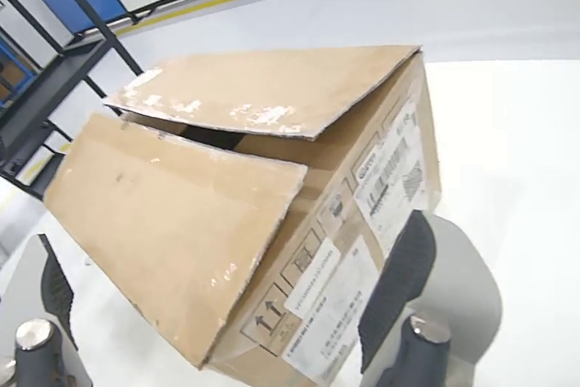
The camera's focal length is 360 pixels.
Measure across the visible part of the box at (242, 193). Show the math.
True size ≈ 23.1 cm
Opposite edges: (160, 335), (326, 49)
Apparent size = √((326 - 160)² + (335 - 49)²) = 331 px
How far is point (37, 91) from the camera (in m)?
1.007
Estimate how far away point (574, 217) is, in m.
0.264
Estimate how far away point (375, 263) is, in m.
0.279
